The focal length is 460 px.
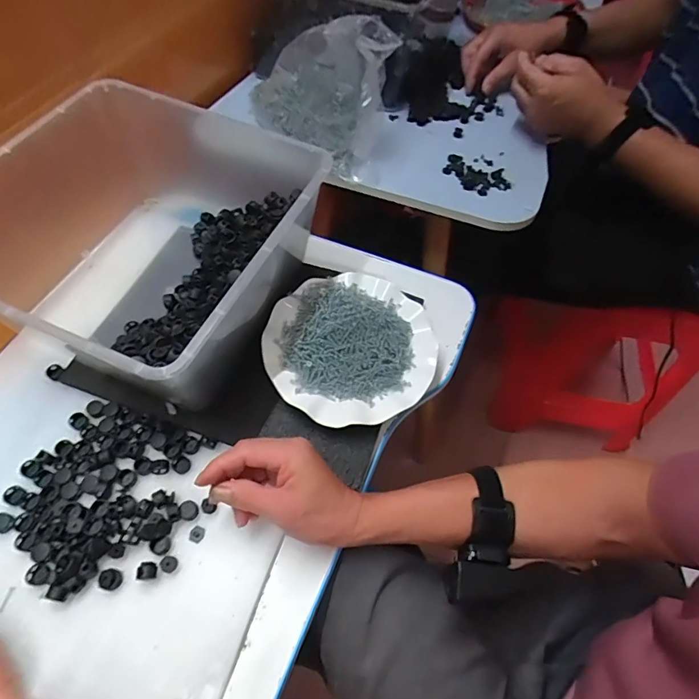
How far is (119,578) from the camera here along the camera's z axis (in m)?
0.392

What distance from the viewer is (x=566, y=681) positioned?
406 mm

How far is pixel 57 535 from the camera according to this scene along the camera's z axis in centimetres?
40.4

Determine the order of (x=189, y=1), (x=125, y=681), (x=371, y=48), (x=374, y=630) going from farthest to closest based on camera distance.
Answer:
(x=189, y=1), (x=371, y=48), (x=374, y=630), (x=125, y=681)

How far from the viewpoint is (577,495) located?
378mm

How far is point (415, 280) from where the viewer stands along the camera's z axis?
0.577m

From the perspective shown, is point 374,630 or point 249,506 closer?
point 249,506

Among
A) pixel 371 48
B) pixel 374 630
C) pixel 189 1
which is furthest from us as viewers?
pixel 189 1

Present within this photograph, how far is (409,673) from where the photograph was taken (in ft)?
1.296

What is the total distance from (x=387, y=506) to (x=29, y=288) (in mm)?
448

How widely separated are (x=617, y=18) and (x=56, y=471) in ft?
3.107

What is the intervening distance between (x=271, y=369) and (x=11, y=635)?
0.993ft

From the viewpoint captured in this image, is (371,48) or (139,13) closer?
(371,48)

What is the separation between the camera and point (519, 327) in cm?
117.8

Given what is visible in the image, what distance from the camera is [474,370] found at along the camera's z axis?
128.2 cm

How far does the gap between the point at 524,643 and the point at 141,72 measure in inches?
38.52

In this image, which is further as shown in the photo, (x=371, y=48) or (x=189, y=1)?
(x=189, y=1)

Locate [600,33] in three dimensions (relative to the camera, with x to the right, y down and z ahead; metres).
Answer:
(0.361, -0.455, 0.656)

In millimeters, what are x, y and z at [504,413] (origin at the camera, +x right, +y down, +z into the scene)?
(379, 156, 1114)

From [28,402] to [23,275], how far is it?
13.9 cm

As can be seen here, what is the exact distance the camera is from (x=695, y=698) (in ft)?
0.870

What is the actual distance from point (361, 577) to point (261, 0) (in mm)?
746

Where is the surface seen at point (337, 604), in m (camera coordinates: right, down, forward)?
(-0.011, 0.234, 0.417)
